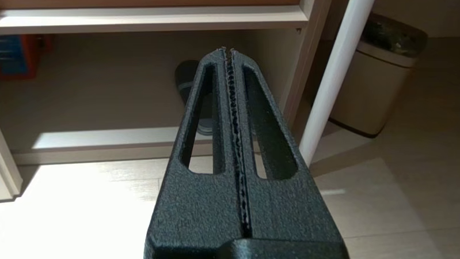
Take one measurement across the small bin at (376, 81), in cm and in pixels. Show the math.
Physical size ≈ 32.6 cm
Opposite edges: (356, 133), (400, 22)
Apparent size = √((400 - 356)² + (133 - 22)²) = 119 px
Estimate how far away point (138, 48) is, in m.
1.218
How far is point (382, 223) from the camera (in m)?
0.873
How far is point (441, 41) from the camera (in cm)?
146.1
